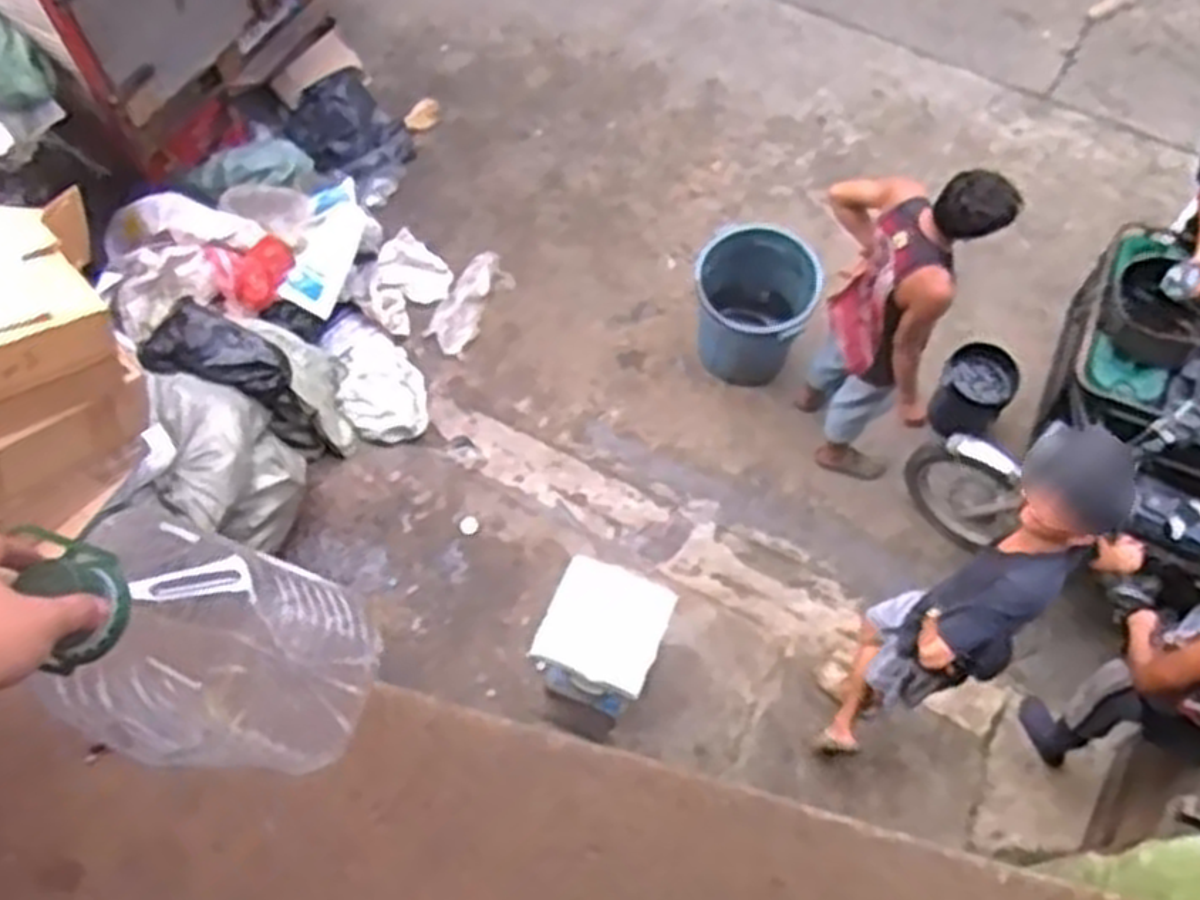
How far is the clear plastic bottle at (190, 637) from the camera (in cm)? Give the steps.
Edge pixels: (88, 538), (379, 663)
Physical size ≈ 22.4 cm
Size in the image = √((379 − 88)² + (663 − 538)²) = 317 px
Focal length ≈ 1100 px
Depth = focal length × physical size ÷ size in the image = 1100 × 22.4 ÷ 317 = 77.7 cm
